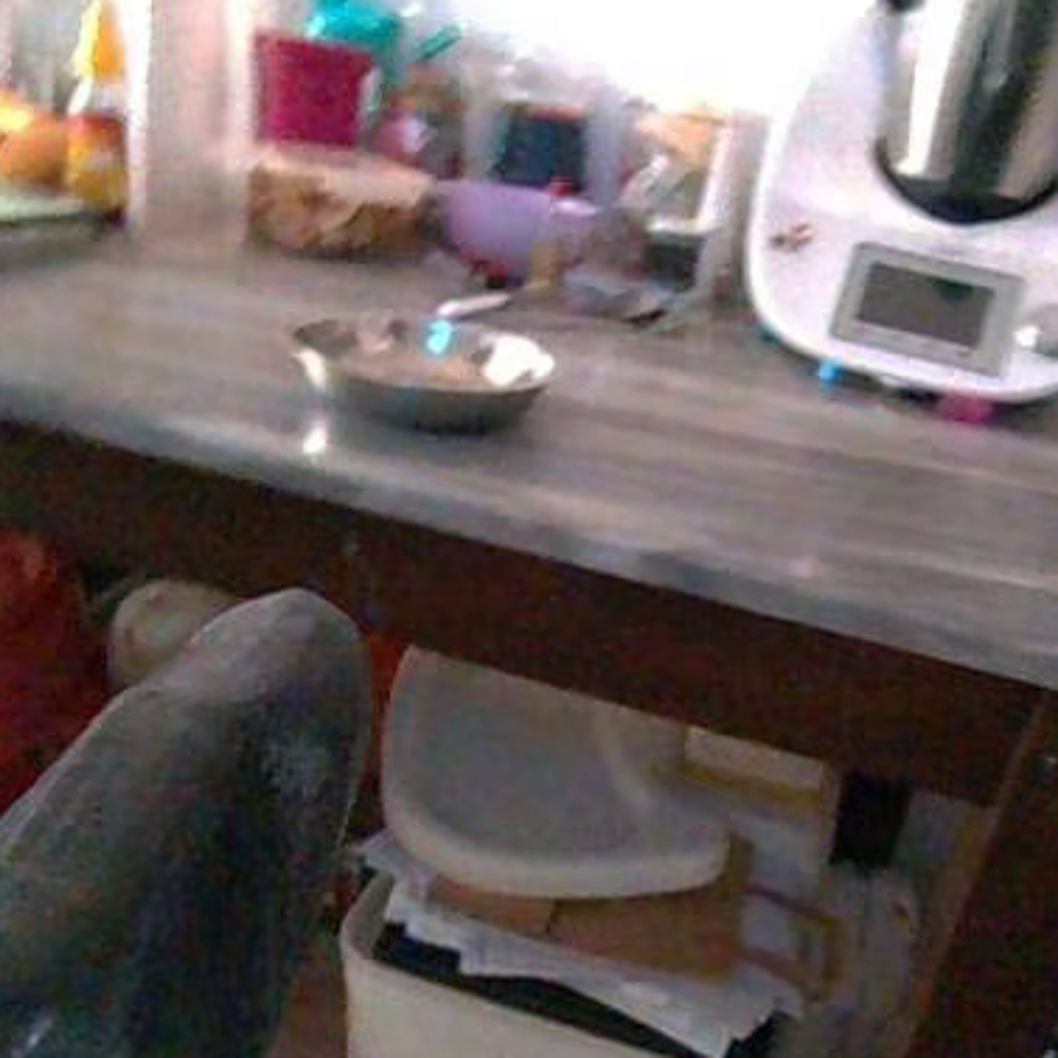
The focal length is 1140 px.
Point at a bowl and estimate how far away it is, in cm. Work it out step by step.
Pixel: (450, 391)
Edges: (302, 365), (548, 382)
Span in the image = √((548 - 302)² + (382 - 365)²) = 247 px
Actual span ≈ 11.4 cm
Distance from the camera = focal length · actual span / span in the image = 1140 · 11.4 / 247 = 52.6 cm
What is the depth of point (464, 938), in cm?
84.8
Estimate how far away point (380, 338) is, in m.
0.603
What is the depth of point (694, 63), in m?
0.976
